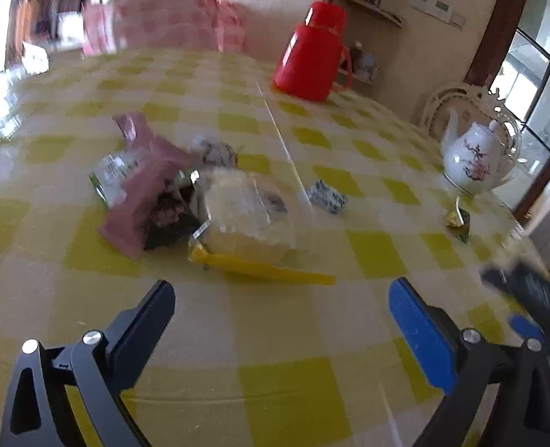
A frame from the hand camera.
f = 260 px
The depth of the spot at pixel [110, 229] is 0.15 meters.
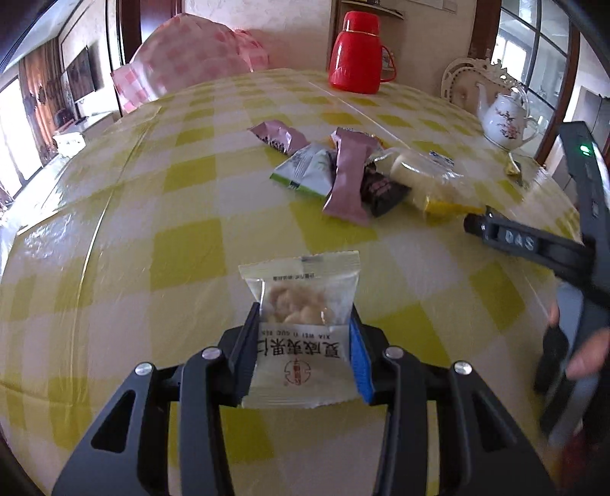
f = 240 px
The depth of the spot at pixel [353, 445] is 0.09 meters.
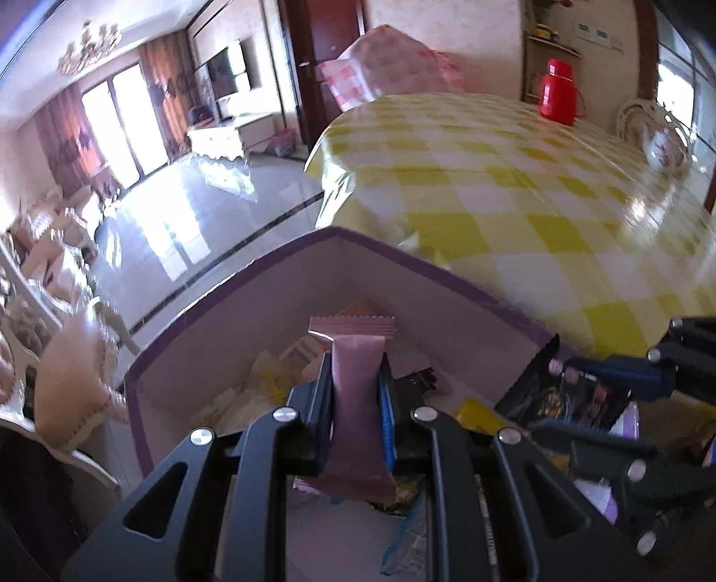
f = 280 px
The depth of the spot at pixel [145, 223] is 2.18 meters.
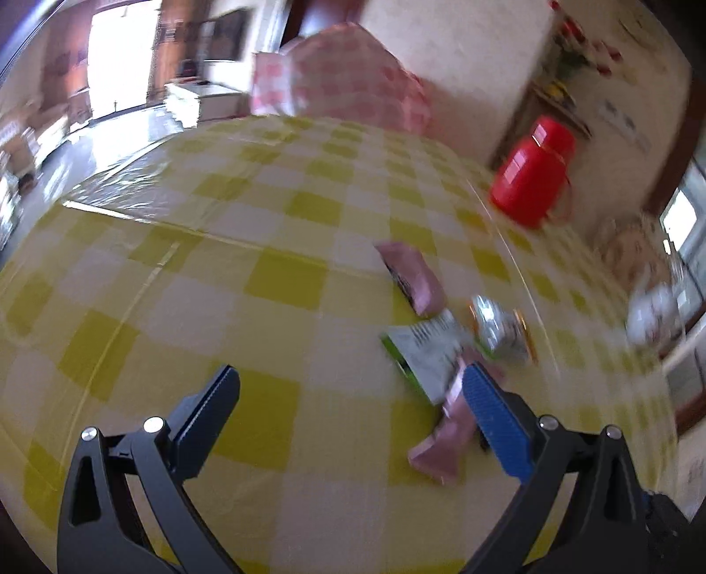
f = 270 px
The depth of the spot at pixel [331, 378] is 0.16 meters.
